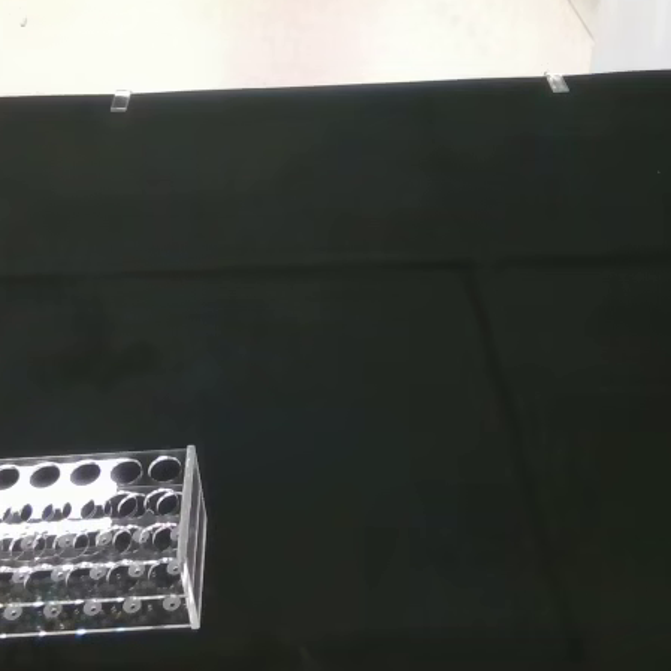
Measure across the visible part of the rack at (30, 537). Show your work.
Physical size ≈ 10.4 cm
Edges: (19, 460), (21, 638)
Size in pixels = √((21 − 19)² + (638 − 460)²) = 178 px
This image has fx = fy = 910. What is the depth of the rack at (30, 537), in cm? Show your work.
Distance = focal length × physical size / size in pixels = 910 × 10.4 / 178 = 53.2 cm
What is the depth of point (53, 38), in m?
2.804
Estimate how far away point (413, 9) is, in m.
2.858
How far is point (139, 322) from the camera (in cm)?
75.5
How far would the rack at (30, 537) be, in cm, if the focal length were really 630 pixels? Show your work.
Distance = focal length × physical size / size in pixels = 630 × 10.4 / 178 = 36.8 cm
